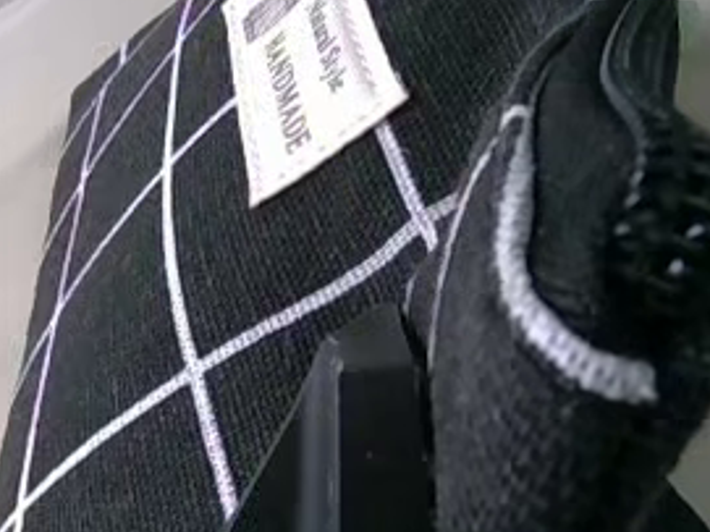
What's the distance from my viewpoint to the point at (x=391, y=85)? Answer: About 5.0in
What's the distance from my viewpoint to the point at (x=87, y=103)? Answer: About 8.4in
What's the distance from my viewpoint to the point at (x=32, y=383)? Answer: About 6.3in
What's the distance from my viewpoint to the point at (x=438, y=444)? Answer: About 2.5in
